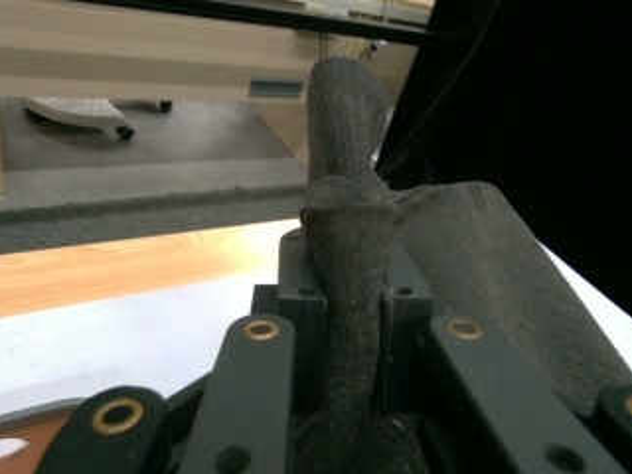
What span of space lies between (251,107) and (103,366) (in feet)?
6.850

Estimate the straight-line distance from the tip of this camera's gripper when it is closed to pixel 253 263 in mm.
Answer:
381

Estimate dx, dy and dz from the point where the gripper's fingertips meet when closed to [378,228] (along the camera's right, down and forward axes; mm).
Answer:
(10, -9, -24)

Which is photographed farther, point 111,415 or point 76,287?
point 76,287

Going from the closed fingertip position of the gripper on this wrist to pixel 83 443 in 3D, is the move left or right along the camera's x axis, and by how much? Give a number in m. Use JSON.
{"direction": "left", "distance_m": 0.032}

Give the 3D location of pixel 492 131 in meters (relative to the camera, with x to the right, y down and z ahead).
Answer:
(0.628, -0.377, 1.562)

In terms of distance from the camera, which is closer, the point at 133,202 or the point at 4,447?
the point at 4,447

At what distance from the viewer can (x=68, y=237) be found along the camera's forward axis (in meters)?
1.210

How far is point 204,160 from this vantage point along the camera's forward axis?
5.659 ft

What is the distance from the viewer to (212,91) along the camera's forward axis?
4.665 ft

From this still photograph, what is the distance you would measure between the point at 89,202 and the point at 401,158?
1092 millimetres

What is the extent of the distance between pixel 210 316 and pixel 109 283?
0.111 meters

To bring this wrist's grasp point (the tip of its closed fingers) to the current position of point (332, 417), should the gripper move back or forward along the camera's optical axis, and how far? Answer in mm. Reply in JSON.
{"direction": "back", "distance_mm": 32}

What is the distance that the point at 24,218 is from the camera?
1.218 metres

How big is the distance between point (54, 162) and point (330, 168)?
1.648m

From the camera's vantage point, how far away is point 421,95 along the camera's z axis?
146.8cm

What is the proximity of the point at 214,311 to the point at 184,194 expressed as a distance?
1.207 meters

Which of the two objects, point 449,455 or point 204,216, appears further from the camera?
point 204,216

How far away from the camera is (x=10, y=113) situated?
1604 mm

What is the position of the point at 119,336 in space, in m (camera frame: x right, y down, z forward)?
(-0.164, 0.083, 0.348)

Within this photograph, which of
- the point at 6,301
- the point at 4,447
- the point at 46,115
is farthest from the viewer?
the point at 46,115

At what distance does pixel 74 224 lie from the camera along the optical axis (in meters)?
1.256

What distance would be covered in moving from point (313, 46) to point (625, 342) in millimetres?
1276

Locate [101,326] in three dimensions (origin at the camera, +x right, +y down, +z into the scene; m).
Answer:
(-0.181, 0.076, 0.350)

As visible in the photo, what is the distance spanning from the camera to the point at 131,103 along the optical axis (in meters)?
1.922

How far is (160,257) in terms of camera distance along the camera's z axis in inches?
17.89

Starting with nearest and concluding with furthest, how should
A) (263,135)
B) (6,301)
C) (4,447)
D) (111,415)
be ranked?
(111,415) → (4,447) → (6,301) → (263,135)
